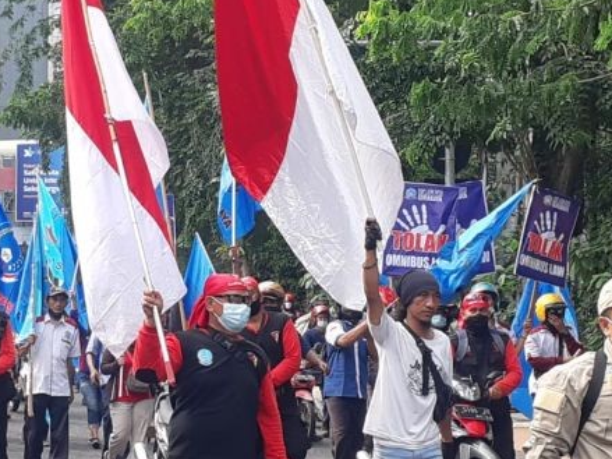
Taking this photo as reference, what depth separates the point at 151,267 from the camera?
842 centimetres

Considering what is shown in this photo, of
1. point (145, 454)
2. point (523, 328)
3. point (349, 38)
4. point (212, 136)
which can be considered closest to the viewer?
point (145, 454)

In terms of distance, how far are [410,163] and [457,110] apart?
5.77 metres

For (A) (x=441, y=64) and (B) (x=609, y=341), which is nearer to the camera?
(B) (x=609, y=341)

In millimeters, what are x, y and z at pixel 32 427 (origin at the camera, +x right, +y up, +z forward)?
(-2377, -1723, 14954)

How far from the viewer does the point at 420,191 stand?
17.8 metres

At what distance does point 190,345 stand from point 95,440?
11.3 meters

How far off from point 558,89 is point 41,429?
6.06m

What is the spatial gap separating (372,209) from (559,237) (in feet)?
29.0

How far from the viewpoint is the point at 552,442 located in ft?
18.1

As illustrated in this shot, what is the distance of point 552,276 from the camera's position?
16006 mm

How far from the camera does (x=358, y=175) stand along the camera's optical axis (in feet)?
24.6

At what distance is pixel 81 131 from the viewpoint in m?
8.80

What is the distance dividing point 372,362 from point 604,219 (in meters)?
15.1

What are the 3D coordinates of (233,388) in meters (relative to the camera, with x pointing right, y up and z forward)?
(-0.31, -0.69, 7.50)

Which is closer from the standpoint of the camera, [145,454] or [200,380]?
[200,380]

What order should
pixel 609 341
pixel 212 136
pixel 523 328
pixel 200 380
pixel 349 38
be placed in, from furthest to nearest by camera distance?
pixel 212 136 > pixel 349 38 > pixel 523 328 > pixel 200 380 > pixel 609 341

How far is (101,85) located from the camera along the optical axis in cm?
894

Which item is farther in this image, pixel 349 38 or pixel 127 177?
pixel 349 38

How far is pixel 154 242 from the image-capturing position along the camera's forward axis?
8.50 metres

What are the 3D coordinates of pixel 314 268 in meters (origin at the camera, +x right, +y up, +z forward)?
(0.04, -0.17, 7.53)

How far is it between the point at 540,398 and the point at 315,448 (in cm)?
1340

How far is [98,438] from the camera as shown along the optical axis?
61.0ft
